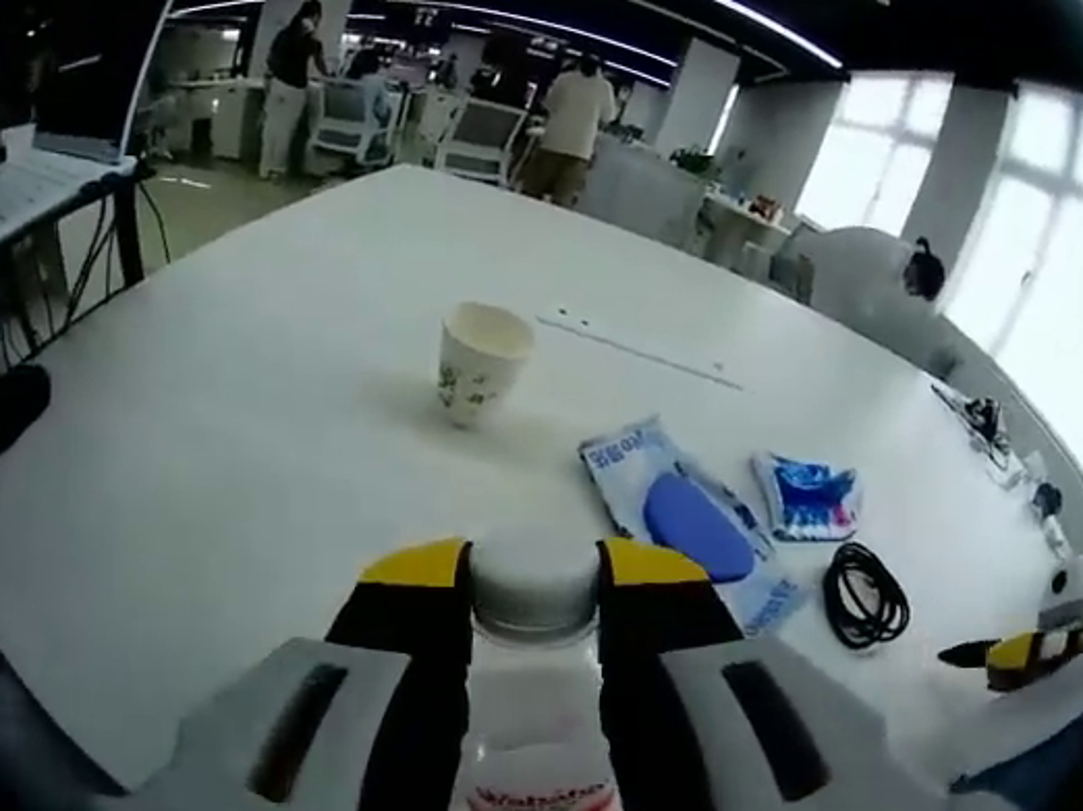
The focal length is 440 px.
If the white paper cup started tipping sideways toward the blue packet at (x=637, y=469), which side of the white paper cup, right or left as the camera sees it, would need a brace?
=> Right
If you scanned the image starting at its left edge, which would you reach last, the white paper cup or the blue packet at (x=637, y=469)?
=> The blue packet
Cropping slivers off the image's lower edge, which object is lost sooner, the white paper cup or the bottle at (x=532, y=644)?
=> The bottle
To bring the camera into contact with one of the bottle at (x=532, y=644) or the white paper cup, which needs more travel?
=> The white paper cup
Suppose you tipped the photo onto its side so its top edge faced right. Which of the white paper cup or the bottle at (x=532, y=644) would sit nearer the left edge?
=> The bottle
